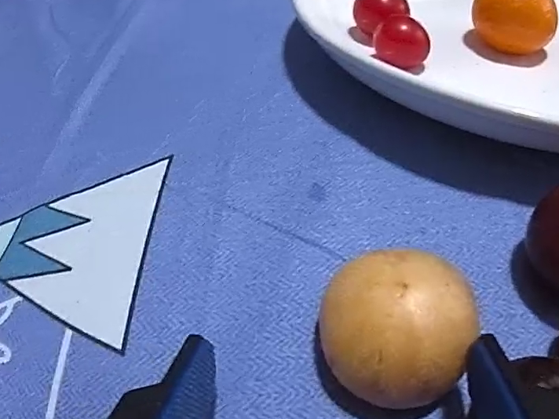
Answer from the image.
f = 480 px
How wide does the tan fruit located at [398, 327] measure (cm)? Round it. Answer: 4 cm
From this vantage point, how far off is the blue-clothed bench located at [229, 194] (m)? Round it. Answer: 0.18 m
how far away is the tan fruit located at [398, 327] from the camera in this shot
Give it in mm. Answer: 115 mm
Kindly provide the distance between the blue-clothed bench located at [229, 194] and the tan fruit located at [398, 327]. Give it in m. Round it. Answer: 0.10 m
